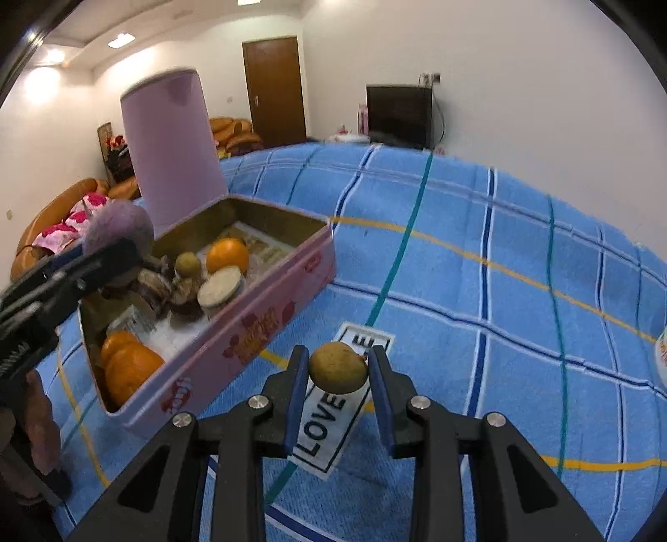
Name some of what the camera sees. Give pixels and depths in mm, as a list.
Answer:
- olive-brown fruit (339, 367): 115 mm
- tin (250, 329): 144 mm
- worktop cloth (521, 258): 202 mm

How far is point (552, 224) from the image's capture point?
0.193m

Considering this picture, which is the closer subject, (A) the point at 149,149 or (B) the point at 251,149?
(A) the point at 149,149

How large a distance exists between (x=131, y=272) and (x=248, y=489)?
0.122 metres

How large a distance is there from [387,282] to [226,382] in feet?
0.450

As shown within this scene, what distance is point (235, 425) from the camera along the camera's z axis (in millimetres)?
65

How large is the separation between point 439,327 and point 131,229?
198 mm

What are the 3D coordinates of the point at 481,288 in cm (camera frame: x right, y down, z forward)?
(11.6, 0.1, 18.3)

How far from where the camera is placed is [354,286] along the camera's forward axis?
198 mm

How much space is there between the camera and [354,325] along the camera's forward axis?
0.170 meters

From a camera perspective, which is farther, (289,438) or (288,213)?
(288,213)

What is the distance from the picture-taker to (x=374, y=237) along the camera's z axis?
0.235 m

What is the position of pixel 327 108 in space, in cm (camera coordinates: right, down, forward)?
(-12.2, -238.3, 279.9)

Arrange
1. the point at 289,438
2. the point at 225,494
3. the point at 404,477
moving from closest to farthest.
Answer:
1. the point at 225,494
2. the point at 289,438
3. the point at 404,477

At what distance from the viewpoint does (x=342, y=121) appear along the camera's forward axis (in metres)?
2.573

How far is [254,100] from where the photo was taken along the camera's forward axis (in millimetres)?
3106

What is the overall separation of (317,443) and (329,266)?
0.125 m

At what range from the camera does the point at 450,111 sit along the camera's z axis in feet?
3.936
